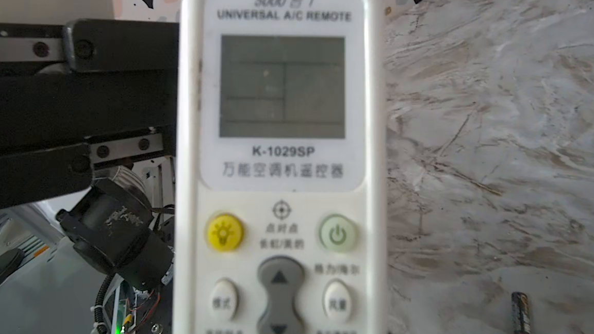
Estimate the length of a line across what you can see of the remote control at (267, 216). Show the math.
Real size ≈ 4.7 cm
Edges: (176, 216), (384, 216)
Size in the image = 384 − 176 = 208 px
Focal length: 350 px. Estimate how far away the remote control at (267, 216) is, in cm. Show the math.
Distance = focal length × real size / size in the image = 350 × 4.7 / 208 = 7.9 cm
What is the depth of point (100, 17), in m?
0.154
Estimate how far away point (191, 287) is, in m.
0.077
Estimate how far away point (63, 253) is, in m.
0.670
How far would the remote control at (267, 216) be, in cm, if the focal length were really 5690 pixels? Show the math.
Distance = focal length × real size / size in the image = 5690 × 4.7 / 208 = 128.6 cm
